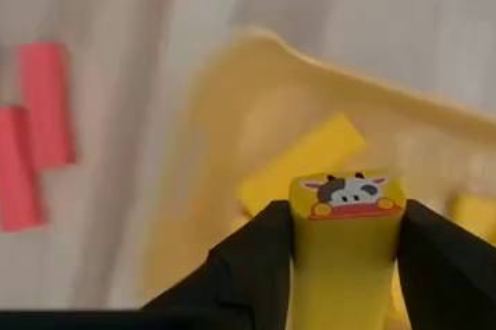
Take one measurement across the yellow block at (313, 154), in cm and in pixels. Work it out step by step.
Physical span ~ 7.2 cm
Opposite edges: (241, 202), (353, 128)
Apparent span = sqrt((353 - 241)**2 + (202 - 128)**2) = 134 px
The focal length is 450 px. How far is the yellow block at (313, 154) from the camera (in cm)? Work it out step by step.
Depth = focal length * physical span / apparent span = 450 * 7.2 / 134 = 24.2 cm
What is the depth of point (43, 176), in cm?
27.8
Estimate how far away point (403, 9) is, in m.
0.251
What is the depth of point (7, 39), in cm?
27.8
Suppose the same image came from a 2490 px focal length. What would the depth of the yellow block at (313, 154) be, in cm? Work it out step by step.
Depth = focal length * physical span / apparent span = 2490 * 7.2 / 134 = 133.8 cm
